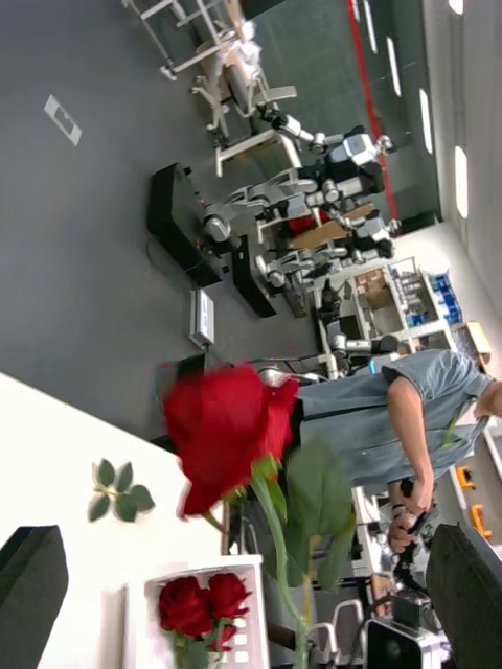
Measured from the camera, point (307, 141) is 2.86 m away.
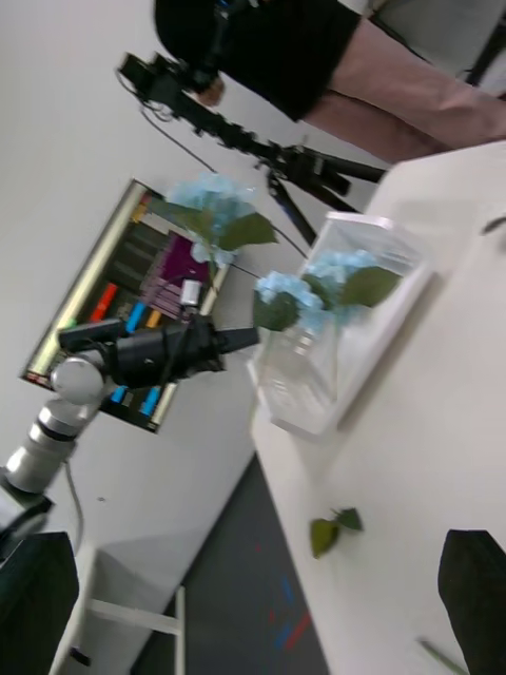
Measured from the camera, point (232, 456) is 2.80 m away.
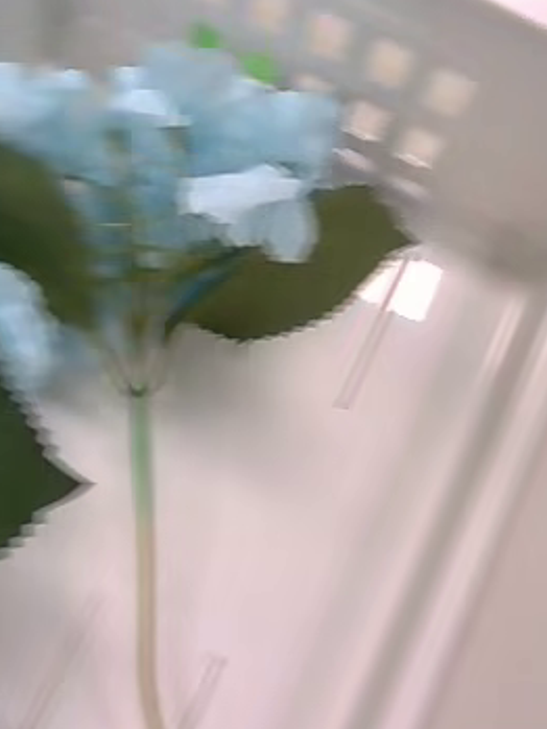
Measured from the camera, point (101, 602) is 0.32 m away.
